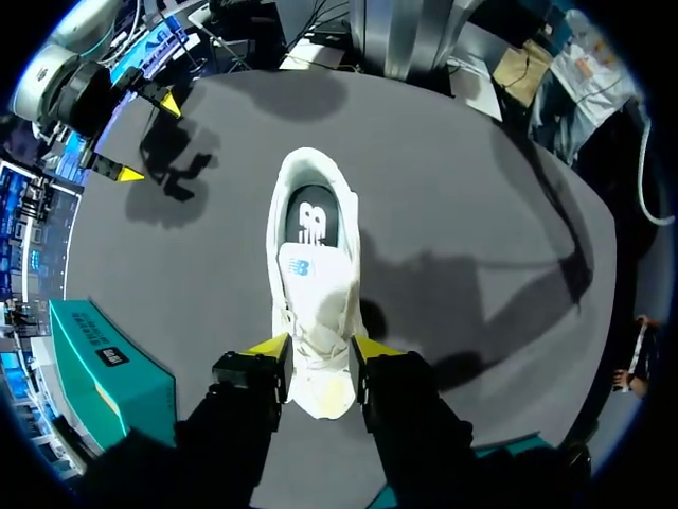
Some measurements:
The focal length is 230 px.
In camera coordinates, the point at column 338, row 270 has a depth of 19 cm.
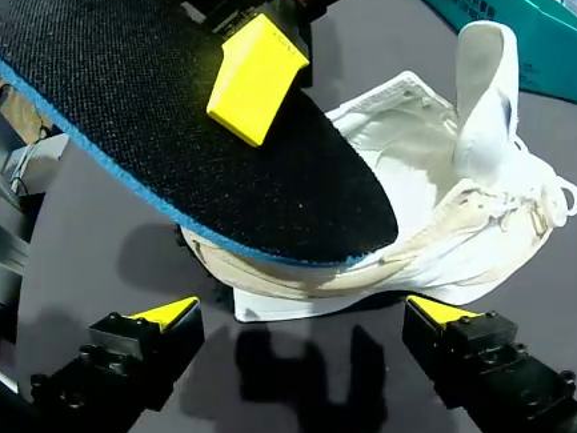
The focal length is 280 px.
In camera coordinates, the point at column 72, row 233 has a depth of 23 cm.
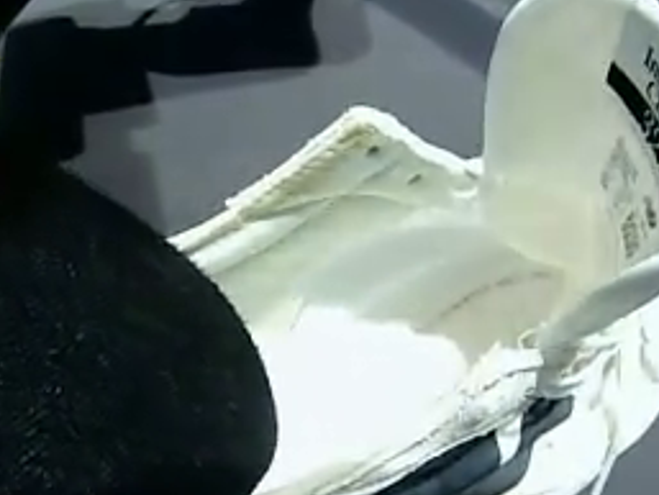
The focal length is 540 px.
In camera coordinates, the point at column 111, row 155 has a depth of 28 cm.
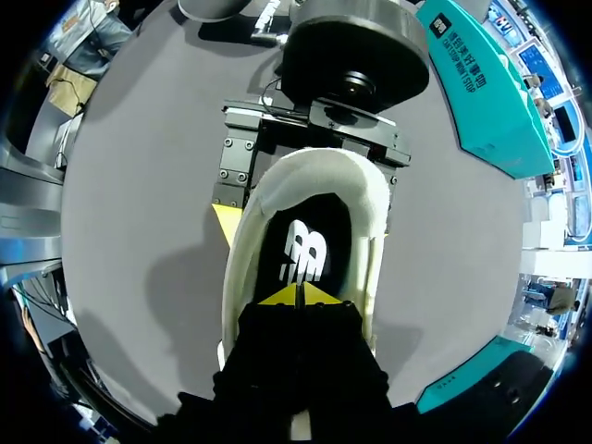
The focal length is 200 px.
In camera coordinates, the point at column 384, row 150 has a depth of 12 cm.
